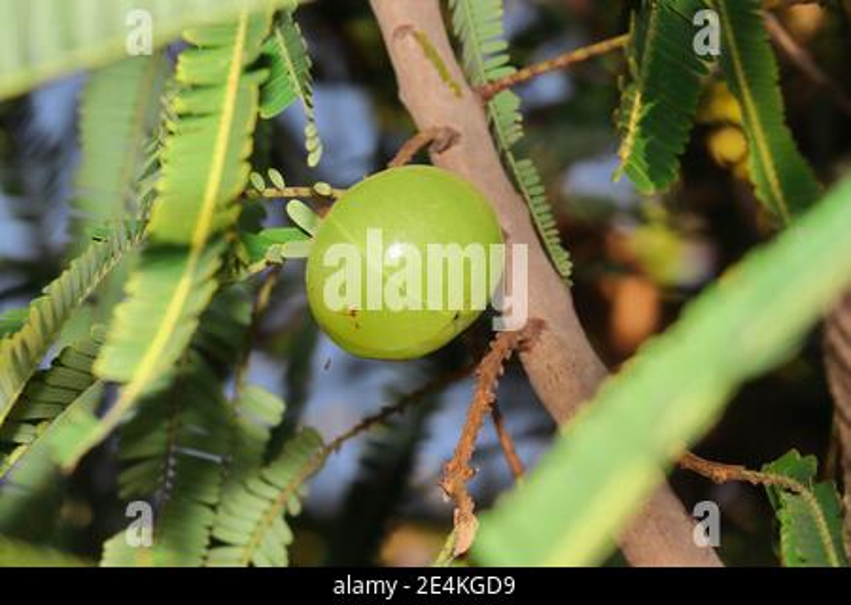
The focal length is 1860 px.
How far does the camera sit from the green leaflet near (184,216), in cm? About 25.4 cm
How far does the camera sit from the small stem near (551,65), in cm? About 33.3 cm
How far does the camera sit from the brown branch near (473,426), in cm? About 29.6 cm
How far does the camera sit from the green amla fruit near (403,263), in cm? About 29.6 cm
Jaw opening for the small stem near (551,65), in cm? About 0.2 cm
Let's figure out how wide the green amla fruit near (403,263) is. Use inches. About 1.3 in
